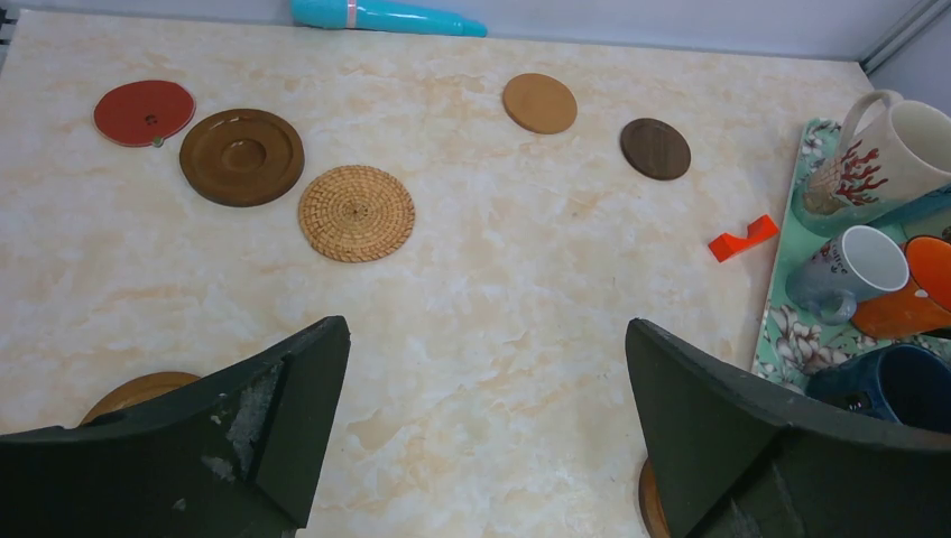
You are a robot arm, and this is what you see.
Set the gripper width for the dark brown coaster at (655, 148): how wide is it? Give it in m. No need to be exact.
I'd put it at 0.09 metres.

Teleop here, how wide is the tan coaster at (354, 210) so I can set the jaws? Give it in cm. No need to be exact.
That'd be about 11 centimetres.

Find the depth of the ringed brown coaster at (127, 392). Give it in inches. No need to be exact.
The depth is 14 inches.

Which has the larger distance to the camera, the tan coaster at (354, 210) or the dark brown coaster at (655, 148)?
Probably the dark brown coaster.

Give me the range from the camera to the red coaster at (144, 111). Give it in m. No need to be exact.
The camera is 0.47 metres from the red coaster at (144, 111).

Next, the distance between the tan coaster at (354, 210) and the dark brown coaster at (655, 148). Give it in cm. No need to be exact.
Estimated: 36 centimetres.

